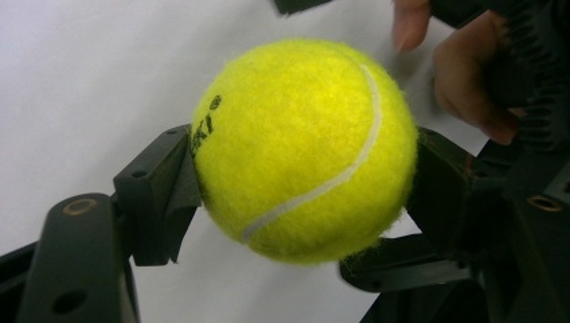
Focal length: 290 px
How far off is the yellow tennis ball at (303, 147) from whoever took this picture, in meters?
0.068 m.

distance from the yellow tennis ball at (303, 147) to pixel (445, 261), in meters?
0.071 m.

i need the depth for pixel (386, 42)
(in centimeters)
18.1 cm.

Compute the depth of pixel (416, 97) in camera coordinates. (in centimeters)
19.0 cm.

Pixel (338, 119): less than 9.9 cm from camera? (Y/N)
Y.

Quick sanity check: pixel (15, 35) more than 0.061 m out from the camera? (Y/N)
Y.

